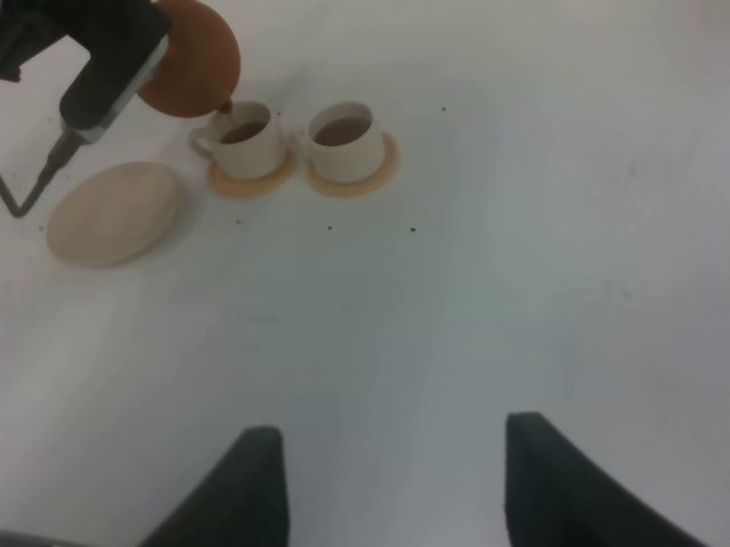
point (301, 226) camera range: 47 cm.
point (74, 215) camera range: 53 cm.
point (149, 349) camera range: 43 cm.
point (452, 176) camera range: 47 cm.
point (700, 498) camera range: 10 cm.
point (191, 445) camera range: 37 cm.
